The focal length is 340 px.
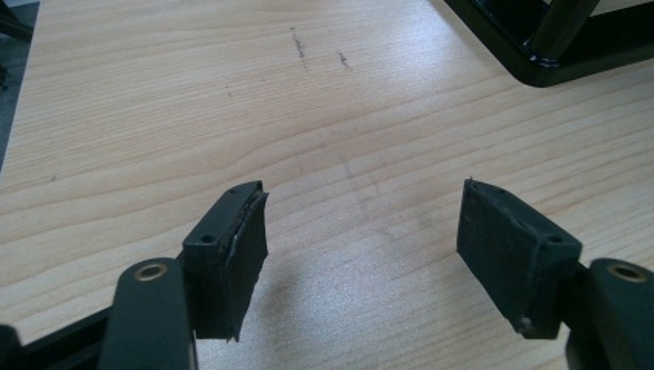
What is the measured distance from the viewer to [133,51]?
0.187 metres

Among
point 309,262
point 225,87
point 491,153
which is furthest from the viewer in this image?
point 225,87

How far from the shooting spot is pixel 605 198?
0.431 feet

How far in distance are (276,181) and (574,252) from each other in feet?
0.338

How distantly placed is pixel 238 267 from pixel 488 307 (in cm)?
8.5

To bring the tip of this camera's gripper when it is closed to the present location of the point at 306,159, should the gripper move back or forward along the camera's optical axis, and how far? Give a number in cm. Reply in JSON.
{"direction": "forward", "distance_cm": 3.3}

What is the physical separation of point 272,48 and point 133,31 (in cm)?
8.7

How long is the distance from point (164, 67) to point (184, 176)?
0.250 feet

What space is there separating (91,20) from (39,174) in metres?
0.116

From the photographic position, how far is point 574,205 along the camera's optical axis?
130mm

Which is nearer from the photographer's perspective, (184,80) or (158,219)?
(158,219)

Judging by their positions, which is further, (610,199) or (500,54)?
(500,54)

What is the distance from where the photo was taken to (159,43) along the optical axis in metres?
0.191

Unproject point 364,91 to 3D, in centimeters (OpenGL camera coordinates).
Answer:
(2.0, 4.6, -16.6)

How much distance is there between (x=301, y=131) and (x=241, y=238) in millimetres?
85

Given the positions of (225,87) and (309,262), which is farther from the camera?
(225,87)

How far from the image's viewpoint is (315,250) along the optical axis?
0.123 m

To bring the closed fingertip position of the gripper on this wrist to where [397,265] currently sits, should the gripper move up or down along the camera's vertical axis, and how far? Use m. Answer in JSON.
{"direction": "down", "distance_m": 0.023}

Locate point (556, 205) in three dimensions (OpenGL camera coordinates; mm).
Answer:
(91, -8, -130)

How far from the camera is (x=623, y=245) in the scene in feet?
0.397

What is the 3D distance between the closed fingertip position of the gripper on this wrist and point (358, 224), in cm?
1.8

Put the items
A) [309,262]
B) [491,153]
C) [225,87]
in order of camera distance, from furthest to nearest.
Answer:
[225,87] → [491,153] → [309,262]

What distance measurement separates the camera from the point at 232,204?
85mm

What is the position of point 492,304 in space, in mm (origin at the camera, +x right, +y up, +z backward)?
(56, -40, -112)

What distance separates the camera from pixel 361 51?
183 millimetres

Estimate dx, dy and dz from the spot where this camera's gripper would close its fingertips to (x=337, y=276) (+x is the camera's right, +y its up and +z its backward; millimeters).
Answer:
(-7, -26, -6)

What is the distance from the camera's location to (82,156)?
14.9 centimetres
